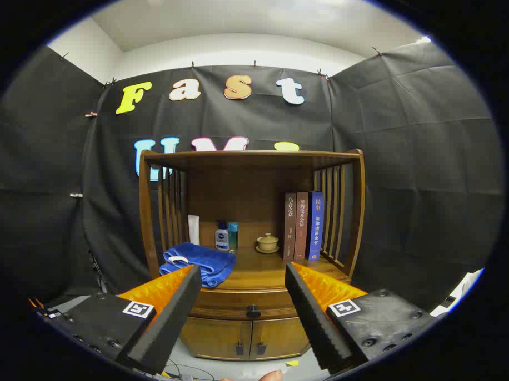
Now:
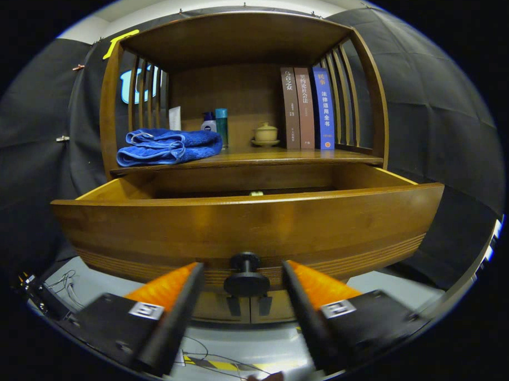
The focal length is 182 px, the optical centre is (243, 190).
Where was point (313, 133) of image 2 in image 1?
[304, 248]
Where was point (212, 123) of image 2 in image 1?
[225, 232]
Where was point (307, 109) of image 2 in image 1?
[302, 231]
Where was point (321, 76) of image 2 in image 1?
[318, 201]
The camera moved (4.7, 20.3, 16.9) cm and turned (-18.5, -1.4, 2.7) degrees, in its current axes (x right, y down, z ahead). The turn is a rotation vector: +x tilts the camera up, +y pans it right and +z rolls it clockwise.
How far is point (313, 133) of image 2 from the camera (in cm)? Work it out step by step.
Match in image 1: (304, 248)
Lens distortion: too large to triangulate
Depth ≈ 43.4 cm
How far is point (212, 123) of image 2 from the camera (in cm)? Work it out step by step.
Match in image 1: (225, 232)
Lens distortion: too large to triangulate
Depth ≈ 54.7 cm
